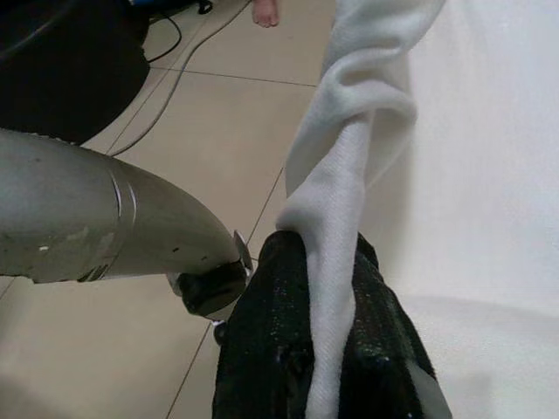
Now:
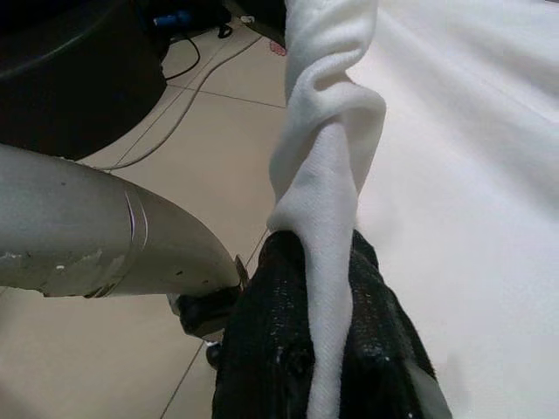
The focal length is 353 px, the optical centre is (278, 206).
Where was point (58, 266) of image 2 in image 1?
[41, 247]
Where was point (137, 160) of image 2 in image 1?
[127, 147]
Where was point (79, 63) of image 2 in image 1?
[55, 50]
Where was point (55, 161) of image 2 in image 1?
[27, 138]
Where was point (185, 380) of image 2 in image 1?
[196, 362]
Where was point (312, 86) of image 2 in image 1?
moved
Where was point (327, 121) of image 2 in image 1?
moved
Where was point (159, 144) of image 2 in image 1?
[148, 129]
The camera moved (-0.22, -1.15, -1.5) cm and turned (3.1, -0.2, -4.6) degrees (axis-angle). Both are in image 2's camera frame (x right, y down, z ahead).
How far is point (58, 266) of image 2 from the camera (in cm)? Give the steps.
Same point in image 1: (41, 247)
Lens distortion: small
With the camera's turn undone = (41, 247) rotated by (-3.1, 0.2, 4.6) degrees = (38, 247)
Disparity in x = 38 - 58 = -20 px
Pixels from centre = 38 - 278 = -240 px
Depth = (focal length · move right - pixels from centre · move ahead) / disparity = (353 · (-0.22) - (-240) · (-1.5)) / (-20) = (-77.66 - 360) / (-20) = -437.66 / (-20) = 21.9 cm
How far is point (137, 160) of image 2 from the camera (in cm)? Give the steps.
Same point in image 1: (127, 147)
Lens distortion: small
With the camera's turn undone = (127, 147) rotated by (-3.1, 0.2, 4.6) degrees = (134, 155)
Disparity in y = 155 - 160 = -5 px, too small to triangulate
Depth by eye ≈ 102.9 cm
